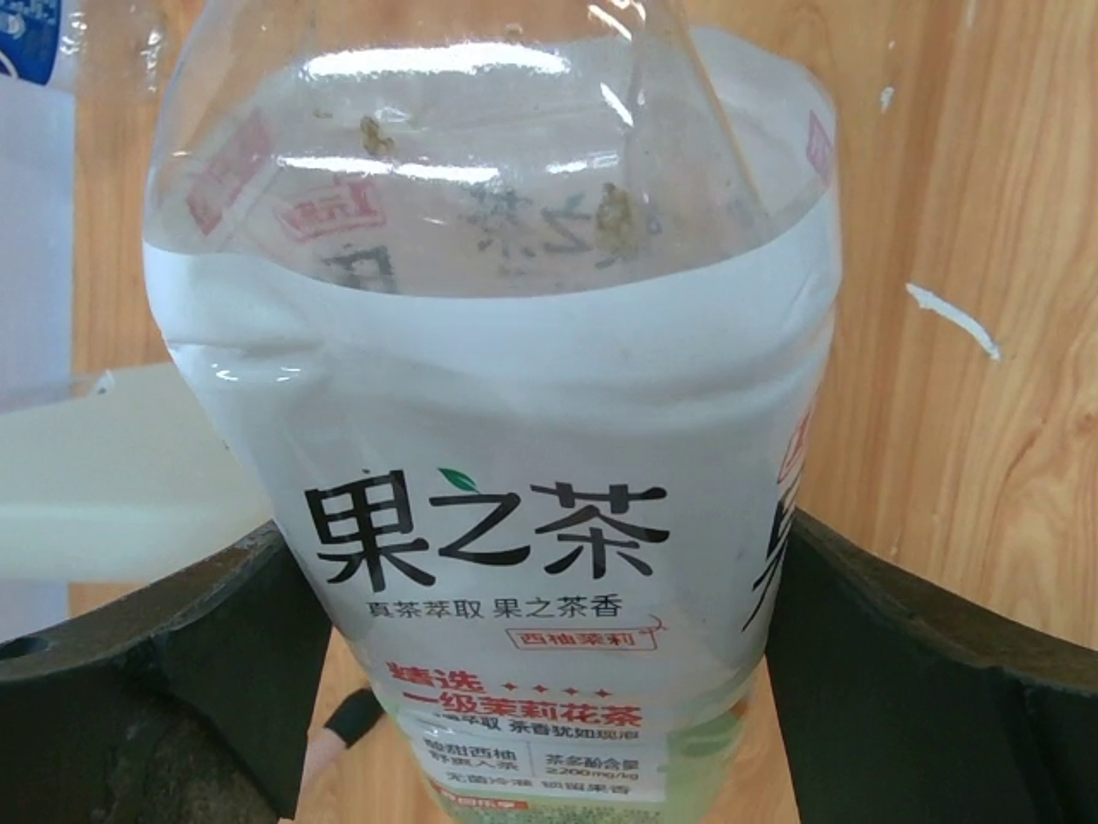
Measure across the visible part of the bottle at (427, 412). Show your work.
Actual span: about 7.0 cm
Opposite edges: (206, 412), (808, 412)
Apparent span = 808 - 206 = 602 px
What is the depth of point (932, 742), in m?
0.079
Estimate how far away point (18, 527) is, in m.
0.329
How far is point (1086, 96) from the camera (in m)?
0.198
